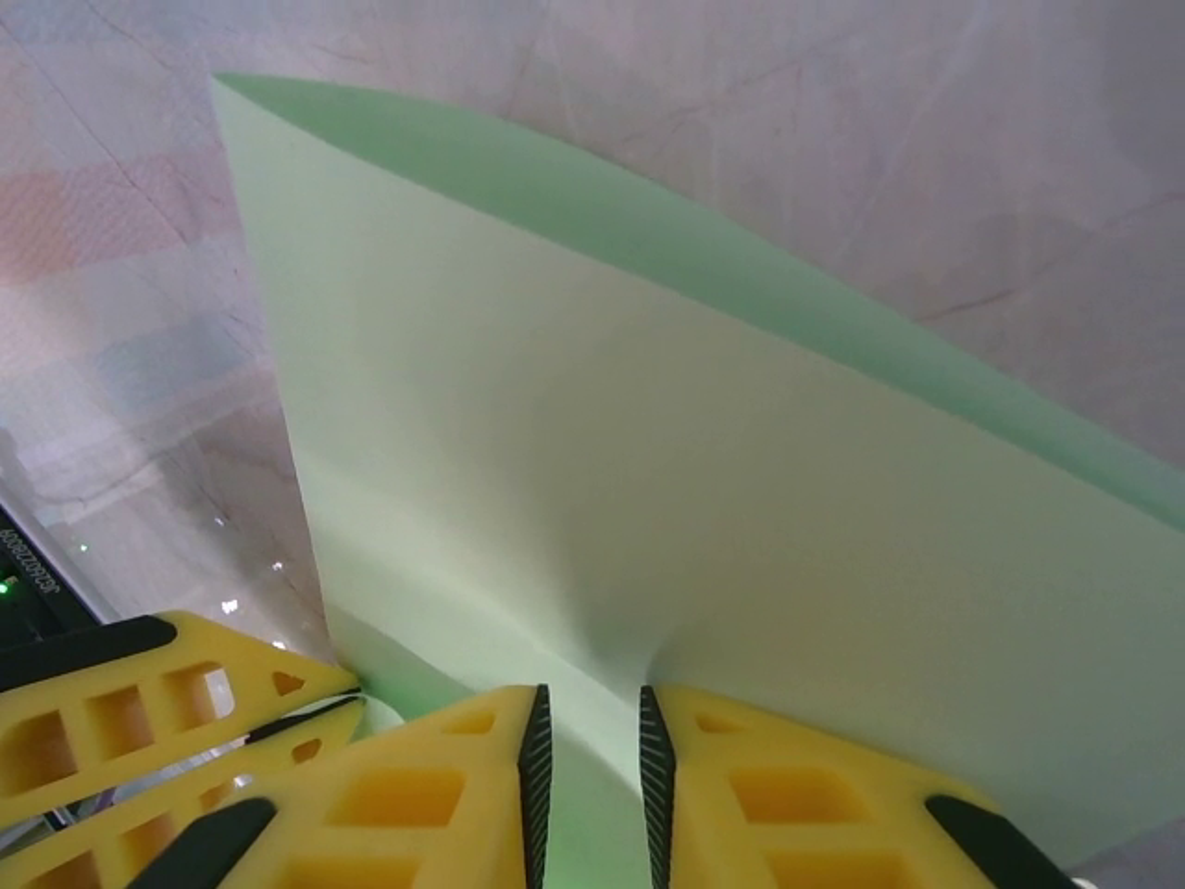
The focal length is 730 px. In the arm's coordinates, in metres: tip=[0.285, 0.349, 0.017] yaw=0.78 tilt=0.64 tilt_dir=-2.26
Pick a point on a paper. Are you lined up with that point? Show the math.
Paper: pixel (702, 463)
Spot straight below the gripper: (610, 705)
Offset right in the picture: about 0.011 m
Offset up in the picture: about 0.042 m
Picture right, in the arm's axes = (cos(yaw), sin(yaw)) = (cos(0.78), sin(0.78)) = (0.711, 0.703)
Picture up, in the arm's axes = (-sin(yaw), cos(yaw)) = (-0.703, 0.711)
Move = offset right * picture right + offset up * picture up = 0.011 * (0.711, 0.703) + 0.042 * (-0.703, 0.711) = (-0.022, 0.038) m
Goal = tip + move = (0.285, 0.349) + (-0.022, 0.038) = (0.263, 0.387) m
Distance to move = sqrt((-0.022)^2 + 0.038^2) = 0.044 m
Lined up (within 0.02 m)? 0.044 >= 0.02, so no
